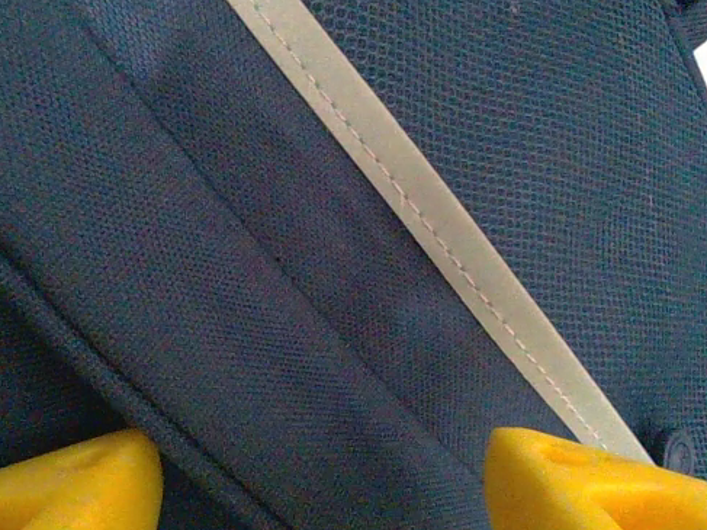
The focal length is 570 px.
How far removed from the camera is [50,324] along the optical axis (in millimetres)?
71

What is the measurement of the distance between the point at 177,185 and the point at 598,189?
0.331 feet

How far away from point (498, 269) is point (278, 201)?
0.156 ft

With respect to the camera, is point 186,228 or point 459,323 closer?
point 186,228

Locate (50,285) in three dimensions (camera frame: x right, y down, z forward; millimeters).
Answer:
(-39, 3, 70)

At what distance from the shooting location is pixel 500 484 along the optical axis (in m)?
0.089

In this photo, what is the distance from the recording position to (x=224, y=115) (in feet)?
0.276

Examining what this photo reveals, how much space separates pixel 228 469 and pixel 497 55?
90mm

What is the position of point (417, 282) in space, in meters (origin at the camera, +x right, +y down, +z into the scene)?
(0.011, 0.003, 0.105)

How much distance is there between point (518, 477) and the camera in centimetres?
8.2

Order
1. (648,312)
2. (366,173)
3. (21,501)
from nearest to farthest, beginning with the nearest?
(21,501) → (366,173) → (648,312)

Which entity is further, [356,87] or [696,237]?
[696,237]

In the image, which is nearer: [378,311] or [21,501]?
[21,501]

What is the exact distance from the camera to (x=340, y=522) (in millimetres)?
101

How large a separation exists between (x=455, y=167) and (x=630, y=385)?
3.19 inches

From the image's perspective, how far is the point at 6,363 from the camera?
0.253 feet

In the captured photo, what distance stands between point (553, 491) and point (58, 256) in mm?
69

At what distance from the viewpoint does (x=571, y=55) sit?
12.9cm

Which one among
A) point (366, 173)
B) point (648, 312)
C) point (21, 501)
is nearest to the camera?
point (21, 501)

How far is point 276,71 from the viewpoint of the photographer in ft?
0.290

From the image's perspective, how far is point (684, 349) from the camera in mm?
159

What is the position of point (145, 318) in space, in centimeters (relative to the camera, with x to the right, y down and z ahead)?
(-2.9, 0.7, 7.7)

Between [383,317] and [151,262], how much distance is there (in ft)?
0.138
